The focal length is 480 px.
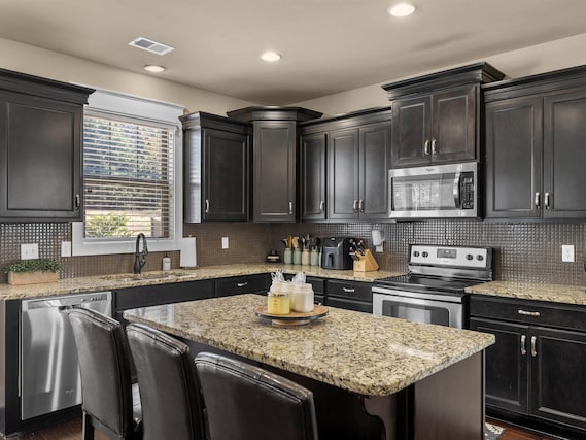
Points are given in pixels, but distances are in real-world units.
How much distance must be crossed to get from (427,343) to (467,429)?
36 cm

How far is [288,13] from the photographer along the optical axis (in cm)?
311

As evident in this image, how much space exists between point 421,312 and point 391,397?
209cm

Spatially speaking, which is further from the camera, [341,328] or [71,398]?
[71,398]

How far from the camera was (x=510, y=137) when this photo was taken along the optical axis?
3.41m

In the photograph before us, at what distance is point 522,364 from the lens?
3.08m

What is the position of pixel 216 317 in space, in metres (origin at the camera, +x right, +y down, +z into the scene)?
(-0.34, 0.44, 2.17)

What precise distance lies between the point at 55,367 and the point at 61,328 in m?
0.25

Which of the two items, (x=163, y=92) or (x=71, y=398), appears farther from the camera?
(x=163, y=92)

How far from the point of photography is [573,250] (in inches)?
135

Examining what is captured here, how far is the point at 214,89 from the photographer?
4799 millimetres

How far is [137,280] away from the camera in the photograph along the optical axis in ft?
11.9

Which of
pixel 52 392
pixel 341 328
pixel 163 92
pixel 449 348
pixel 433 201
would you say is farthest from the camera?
pixel 163 92

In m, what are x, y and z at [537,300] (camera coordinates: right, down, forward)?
(1.54, 0.51, 3.03)

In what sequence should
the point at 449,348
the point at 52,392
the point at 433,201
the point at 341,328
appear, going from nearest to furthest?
the point at 449,348 → the point at 341,328 → the point at 52,392 → the point at 433,201

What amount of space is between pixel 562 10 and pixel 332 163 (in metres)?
2.19

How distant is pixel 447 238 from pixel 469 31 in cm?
167

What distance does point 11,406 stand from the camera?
2.98 metres

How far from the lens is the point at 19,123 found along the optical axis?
10.7 ft

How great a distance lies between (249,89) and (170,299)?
2.26m

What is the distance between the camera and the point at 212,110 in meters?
4.90

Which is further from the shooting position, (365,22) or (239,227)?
(239,227)

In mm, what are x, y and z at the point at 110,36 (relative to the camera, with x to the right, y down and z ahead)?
(-1306, -1314, 3455)
